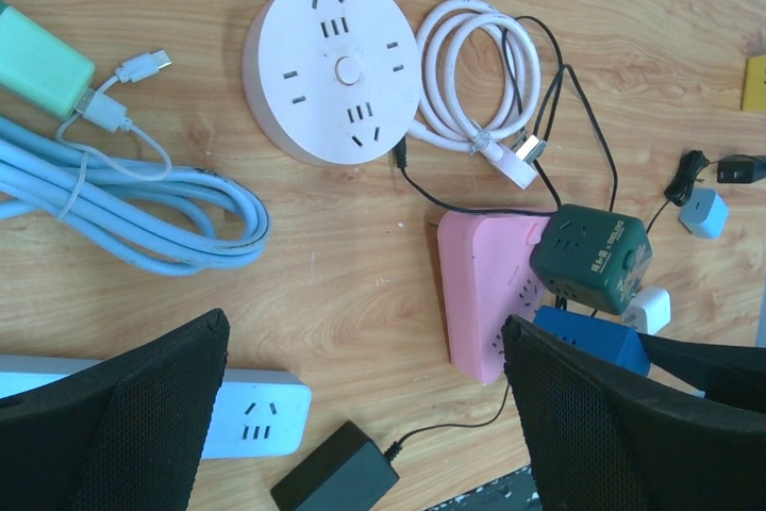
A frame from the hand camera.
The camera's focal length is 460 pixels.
Suppose the white power strip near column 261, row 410 gets nudged to the right in the picture; would it end up more centred?
yes
To get the white power strip more centred, should the arm rotate the camera a bit right?
no
